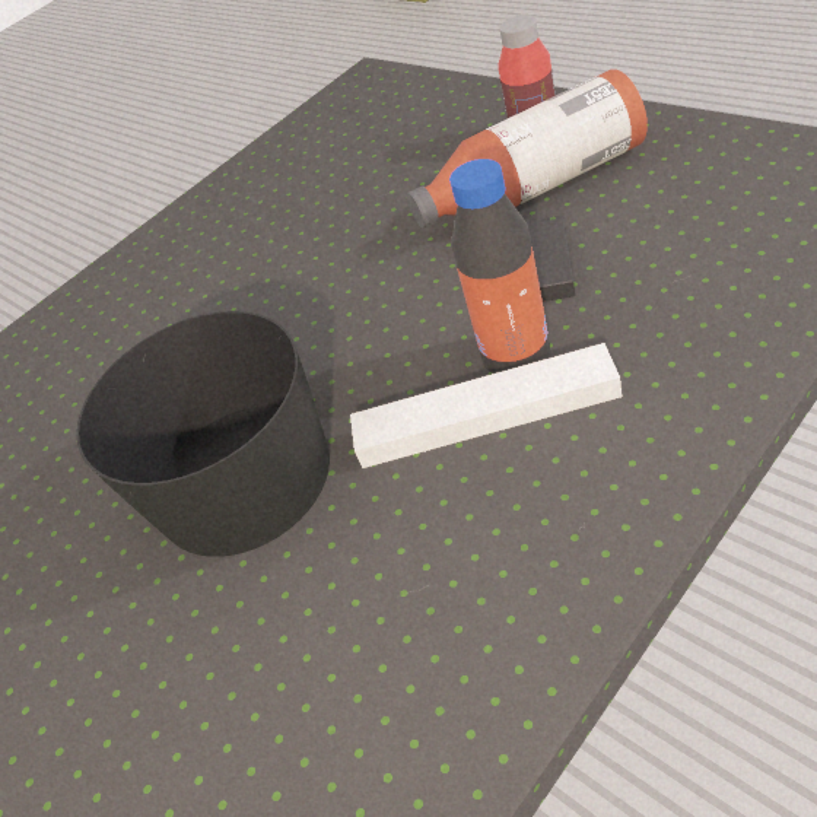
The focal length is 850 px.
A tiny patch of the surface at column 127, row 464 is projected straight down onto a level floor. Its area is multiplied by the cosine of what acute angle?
84 degrees.
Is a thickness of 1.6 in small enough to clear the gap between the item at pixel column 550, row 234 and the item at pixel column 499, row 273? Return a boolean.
False
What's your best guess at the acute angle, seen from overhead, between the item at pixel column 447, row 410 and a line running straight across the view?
8 degrees.
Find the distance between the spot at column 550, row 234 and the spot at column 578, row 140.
3.3 in.
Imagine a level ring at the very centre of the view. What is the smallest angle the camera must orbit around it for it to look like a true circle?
45 degrees.
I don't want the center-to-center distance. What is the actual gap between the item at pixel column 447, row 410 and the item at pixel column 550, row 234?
2.8 in.
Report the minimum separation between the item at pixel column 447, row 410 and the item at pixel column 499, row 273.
0.4 in.
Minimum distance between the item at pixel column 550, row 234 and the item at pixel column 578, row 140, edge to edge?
1.0 in.
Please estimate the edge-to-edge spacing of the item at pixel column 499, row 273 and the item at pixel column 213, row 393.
4.3 in.
